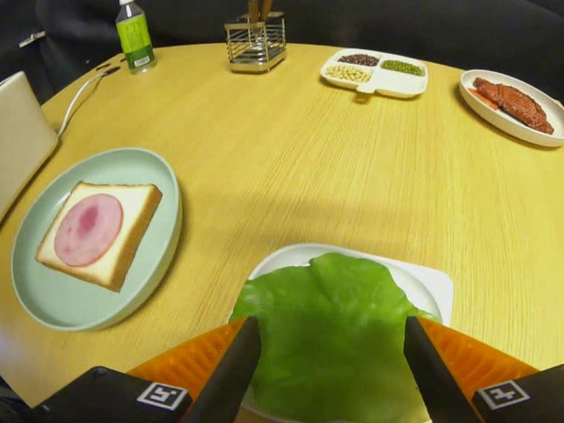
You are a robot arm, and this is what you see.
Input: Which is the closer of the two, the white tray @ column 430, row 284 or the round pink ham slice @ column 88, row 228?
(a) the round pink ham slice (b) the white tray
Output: (b)
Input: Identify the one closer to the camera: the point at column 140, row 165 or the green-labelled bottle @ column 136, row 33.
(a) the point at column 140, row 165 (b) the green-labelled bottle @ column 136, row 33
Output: (a)
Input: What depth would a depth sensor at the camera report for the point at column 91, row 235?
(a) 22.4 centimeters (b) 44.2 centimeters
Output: (a)
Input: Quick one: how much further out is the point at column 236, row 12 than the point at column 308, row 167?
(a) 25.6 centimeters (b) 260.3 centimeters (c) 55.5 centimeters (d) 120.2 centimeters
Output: (a)
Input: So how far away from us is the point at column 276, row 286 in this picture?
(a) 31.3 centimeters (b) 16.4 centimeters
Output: (b)
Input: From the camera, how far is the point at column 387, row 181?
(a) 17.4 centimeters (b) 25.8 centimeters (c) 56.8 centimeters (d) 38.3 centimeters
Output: (b)
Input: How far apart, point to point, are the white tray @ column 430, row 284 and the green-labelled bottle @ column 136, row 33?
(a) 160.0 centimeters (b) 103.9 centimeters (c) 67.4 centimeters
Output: (c)
